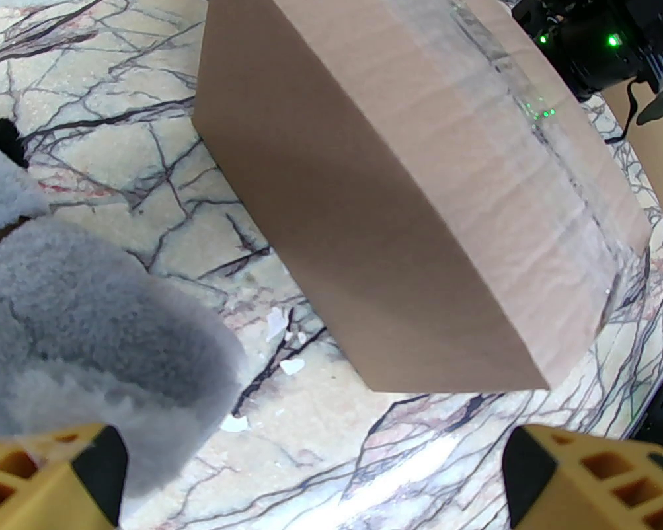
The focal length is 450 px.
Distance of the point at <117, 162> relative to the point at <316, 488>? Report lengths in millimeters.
About 258 mm.

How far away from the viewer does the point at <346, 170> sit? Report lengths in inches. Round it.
About 7 in.

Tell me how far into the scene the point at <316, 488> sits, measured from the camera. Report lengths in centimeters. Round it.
About 27 cm.

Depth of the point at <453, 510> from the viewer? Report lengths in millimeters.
About 291 mm.

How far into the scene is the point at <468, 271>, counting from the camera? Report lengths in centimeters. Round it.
About 15 cm.

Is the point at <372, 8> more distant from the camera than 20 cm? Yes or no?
No.

